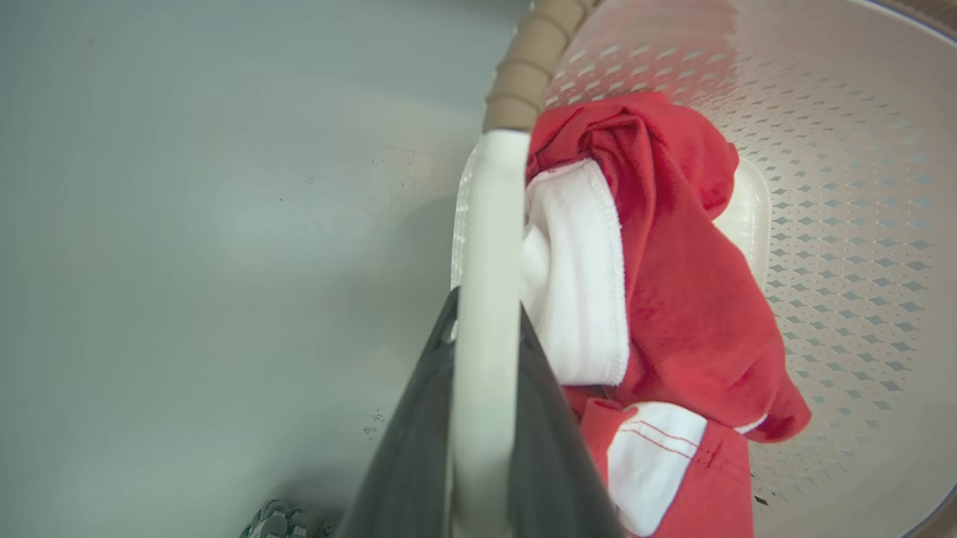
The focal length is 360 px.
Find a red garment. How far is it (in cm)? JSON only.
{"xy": [706, 361], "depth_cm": 14.3}
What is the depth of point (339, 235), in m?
0.263
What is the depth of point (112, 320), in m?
0.241
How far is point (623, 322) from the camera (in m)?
0.141
